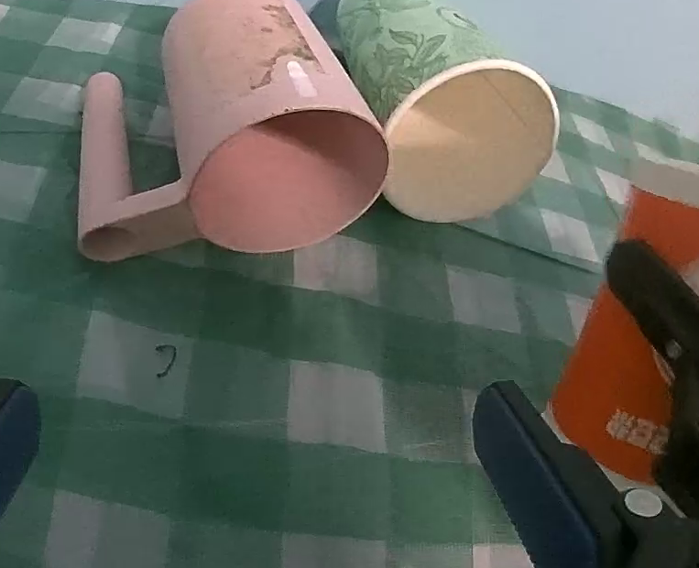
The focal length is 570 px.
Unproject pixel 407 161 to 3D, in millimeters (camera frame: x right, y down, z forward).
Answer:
(28, -57, 261)

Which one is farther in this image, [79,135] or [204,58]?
[79,135]

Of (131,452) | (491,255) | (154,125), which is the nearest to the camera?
(131,452)

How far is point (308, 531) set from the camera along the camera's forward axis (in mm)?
164

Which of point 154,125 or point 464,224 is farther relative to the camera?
point 464,224

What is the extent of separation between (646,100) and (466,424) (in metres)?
0.35

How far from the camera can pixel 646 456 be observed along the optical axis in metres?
0.14

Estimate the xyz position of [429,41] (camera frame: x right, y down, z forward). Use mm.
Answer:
(36, -100, 219)

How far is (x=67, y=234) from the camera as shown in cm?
18.8

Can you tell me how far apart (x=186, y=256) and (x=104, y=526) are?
0.338 ft

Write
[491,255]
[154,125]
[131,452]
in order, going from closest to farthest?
[131,452]
[154,125]
[491,255]

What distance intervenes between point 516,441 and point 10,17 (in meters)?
0.31

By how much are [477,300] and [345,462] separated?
99mm

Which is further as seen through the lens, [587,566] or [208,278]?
[208,278]

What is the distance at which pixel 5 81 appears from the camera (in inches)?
8.53

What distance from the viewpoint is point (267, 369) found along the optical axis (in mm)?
191

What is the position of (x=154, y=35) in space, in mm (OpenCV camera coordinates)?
(-104, -135, 272)

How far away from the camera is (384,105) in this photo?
223mm

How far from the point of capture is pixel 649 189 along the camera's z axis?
0.15 m

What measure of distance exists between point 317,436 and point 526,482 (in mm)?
100

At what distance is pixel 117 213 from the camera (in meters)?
0.18

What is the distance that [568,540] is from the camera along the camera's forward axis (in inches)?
3.06
